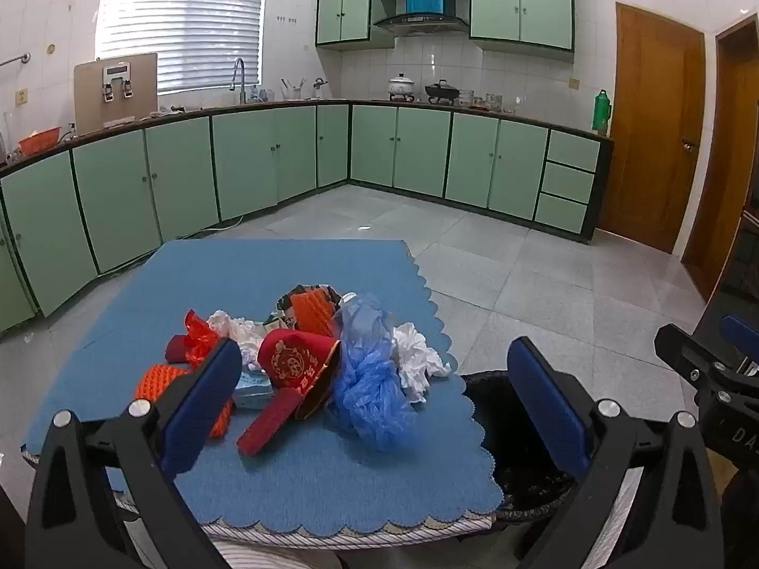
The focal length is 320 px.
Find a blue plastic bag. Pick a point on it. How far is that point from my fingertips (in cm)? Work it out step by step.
Where the fingertips would meet: at (376, 337), depth ≈ 13.1 cm
Blue plastic bag: at (373, 380), depth ≈ 28.9 cm
Forward = object depth - fingertip depth = 28.9 - 13.1 = 15.8 cm
Right of the fingertips ≈ -0.4 cm
Down from the fingertips ≈ 8.5 cm
Total distance = √(forward² + right² + down²) = √(15.8² + (-0.4)² + 8.5²) = 17.9 cm
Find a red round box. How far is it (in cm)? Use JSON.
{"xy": [296, 362], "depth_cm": 32.1}
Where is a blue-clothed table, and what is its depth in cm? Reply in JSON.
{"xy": [277, 481], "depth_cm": 23.8}
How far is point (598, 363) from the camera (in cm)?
100.1
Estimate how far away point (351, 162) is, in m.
2.87
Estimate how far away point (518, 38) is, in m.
1.79
